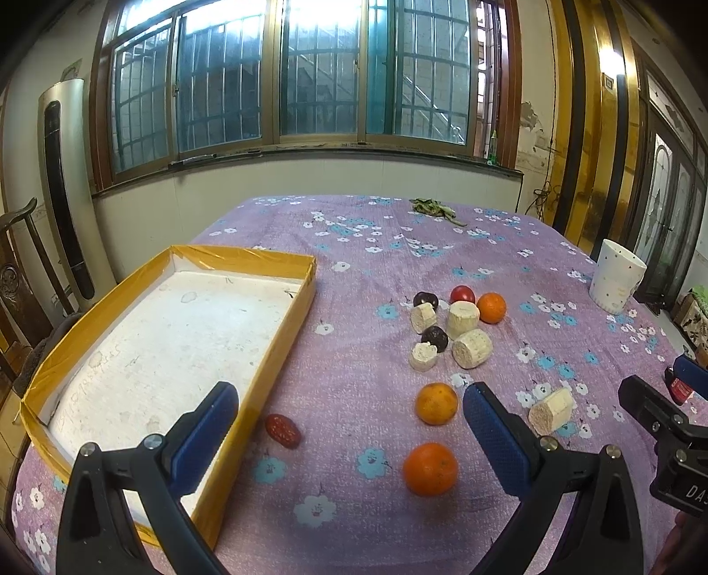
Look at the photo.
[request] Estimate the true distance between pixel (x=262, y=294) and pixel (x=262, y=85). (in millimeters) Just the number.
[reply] 1403
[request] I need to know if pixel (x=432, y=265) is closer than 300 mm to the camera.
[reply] no
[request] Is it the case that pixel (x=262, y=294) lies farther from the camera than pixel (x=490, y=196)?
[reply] no
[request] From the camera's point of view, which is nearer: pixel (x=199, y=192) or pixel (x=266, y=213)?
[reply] pixel (x=266, y=213)
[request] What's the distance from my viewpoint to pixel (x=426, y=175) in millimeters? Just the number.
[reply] 1213
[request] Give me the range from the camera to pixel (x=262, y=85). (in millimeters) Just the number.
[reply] 1035
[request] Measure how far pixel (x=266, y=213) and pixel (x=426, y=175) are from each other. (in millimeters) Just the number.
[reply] 979
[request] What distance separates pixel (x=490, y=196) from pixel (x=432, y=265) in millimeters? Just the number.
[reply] 1216
